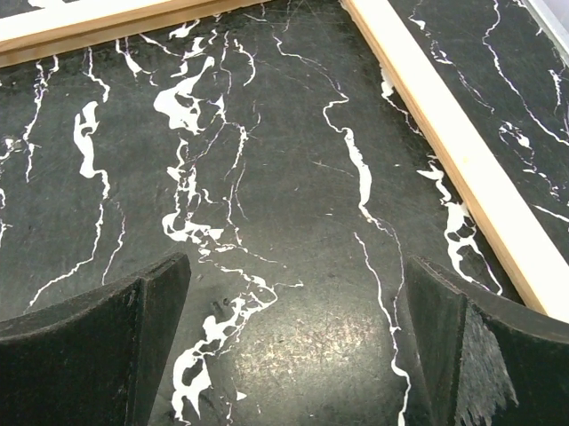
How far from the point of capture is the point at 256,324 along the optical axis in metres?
0.172

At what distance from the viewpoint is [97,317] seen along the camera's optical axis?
0.293 ft

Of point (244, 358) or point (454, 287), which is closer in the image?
point (454, 287)

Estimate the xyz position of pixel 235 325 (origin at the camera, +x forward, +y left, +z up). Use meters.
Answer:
(0.172, 0.022, -0.050)

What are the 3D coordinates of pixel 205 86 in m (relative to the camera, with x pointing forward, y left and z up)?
(0.234, 0.046, 0.075)

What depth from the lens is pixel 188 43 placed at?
251 mm

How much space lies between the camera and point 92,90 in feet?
0.782

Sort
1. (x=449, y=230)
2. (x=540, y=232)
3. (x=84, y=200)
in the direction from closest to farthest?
(x=540, y=232) < (x=449, y=230) < (x=84, y=200)

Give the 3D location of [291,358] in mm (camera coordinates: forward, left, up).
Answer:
(164, -3, -63)

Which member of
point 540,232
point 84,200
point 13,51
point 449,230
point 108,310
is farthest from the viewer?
point 13,51

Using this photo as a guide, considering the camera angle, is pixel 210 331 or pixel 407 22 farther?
pixel 407 22

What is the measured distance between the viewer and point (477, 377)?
8.3cm

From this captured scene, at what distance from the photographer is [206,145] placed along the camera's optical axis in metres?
0.215

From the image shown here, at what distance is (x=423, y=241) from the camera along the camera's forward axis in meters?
0.182

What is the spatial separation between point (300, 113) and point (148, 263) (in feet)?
0.375

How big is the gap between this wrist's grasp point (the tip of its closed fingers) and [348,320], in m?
0.043

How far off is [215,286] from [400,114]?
138mm

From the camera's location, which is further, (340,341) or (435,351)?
(340,341)

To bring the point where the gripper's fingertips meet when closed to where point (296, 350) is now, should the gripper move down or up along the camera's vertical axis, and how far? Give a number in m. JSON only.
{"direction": "down", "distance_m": 0.040}

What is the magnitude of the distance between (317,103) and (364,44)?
5.6cm

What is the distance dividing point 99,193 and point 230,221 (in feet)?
0.236

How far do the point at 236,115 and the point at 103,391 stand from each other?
0.164 meters

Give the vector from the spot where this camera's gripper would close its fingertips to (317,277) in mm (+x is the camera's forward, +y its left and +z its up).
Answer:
(30, -12, -11)

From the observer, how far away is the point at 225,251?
18.8cm

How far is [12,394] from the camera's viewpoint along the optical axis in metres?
0.065

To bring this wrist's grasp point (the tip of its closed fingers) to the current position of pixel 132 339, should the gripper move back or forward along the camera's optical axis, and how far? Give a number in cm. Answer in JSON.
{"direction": "back", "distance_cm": 4.4}
